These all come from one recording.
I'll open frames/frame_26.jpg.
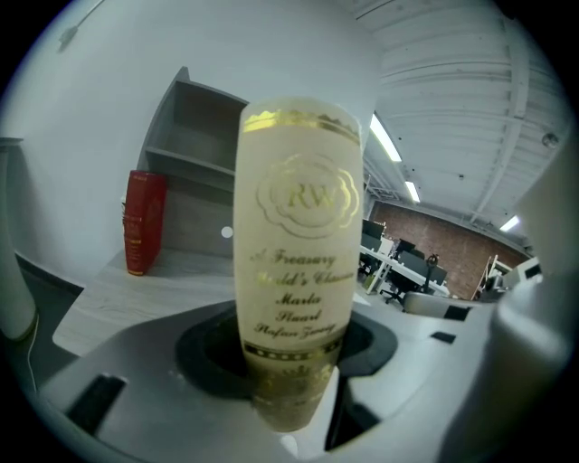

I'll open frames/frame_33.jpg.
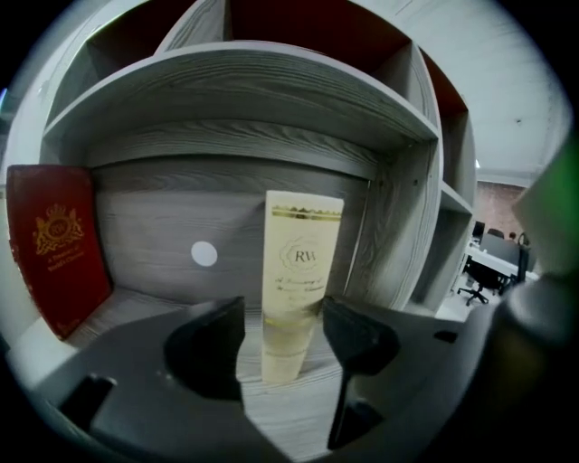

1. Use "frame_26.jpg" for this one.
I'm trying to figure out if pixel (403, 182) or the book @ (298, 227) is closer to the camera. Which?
the book @ (298, 227)
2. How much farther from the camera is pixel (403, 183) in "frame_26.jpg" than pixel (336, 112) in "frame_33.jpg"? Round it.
9 ft
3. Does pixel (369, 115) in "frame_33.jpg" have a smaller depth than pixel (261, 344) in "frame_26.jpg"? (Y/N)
N
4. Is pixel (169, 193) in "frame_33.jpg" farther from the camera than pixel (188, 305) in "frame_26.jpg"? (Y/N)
N
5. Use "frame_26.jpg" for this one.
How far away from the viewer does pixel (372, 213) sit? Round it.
~16 ft
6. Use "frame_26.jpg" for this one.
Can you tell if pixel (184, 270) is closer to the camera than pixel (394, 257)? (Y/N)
Y
